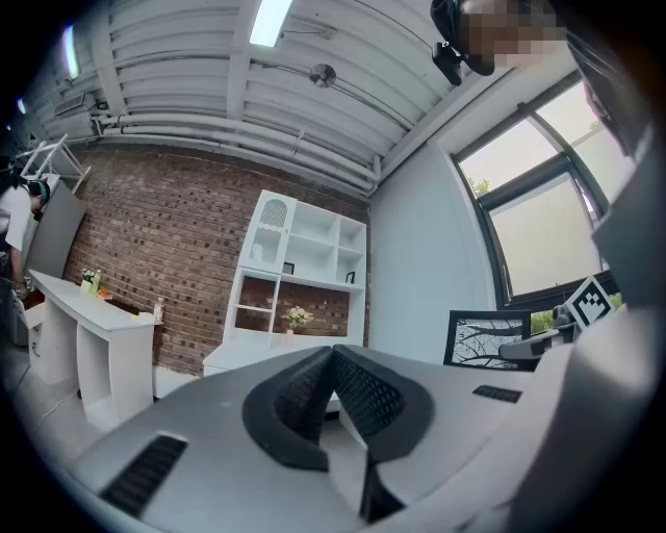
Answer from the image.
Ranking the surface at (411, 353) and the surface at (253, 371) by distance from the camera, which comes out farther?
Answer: the surface at (411, 353)
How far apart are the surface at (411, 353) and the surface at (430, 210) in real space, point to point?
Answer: 1229 millimetres
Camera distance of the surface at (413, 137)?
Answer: 1313 millimetres
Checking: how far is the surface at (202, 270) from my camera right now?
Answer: 1054 millimetres
